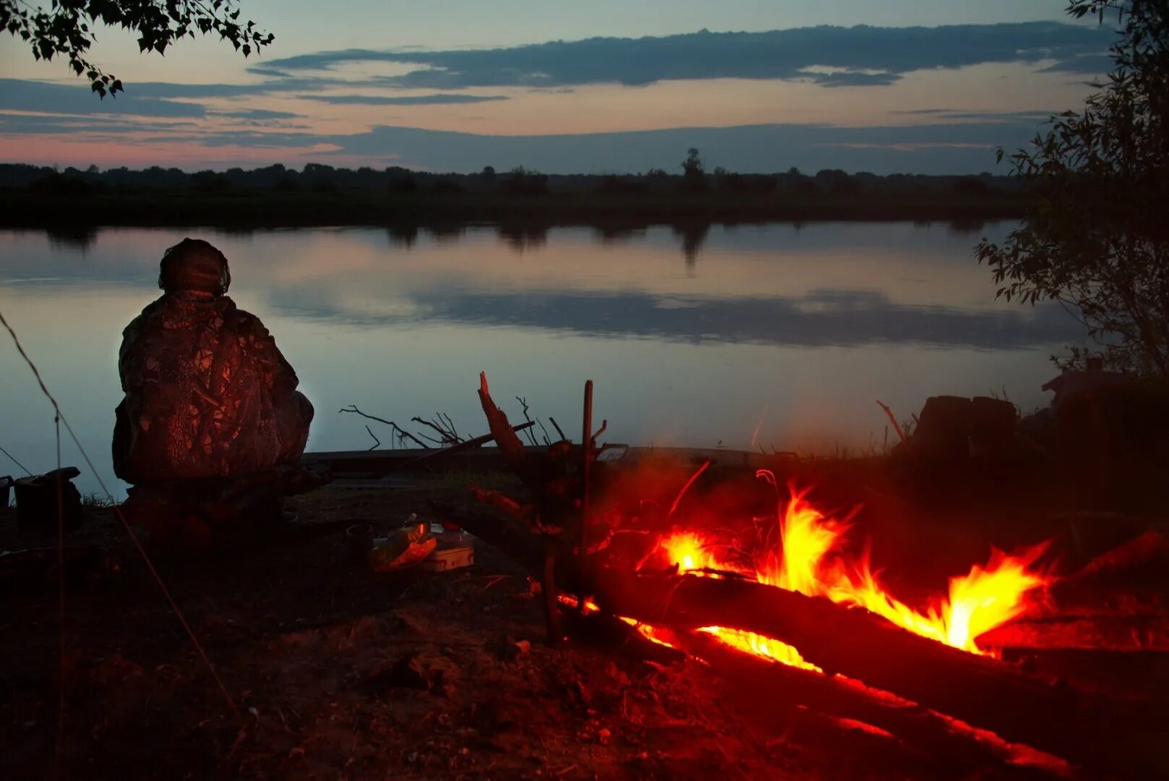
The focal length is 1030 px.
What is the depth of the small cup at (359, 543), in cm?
575.0
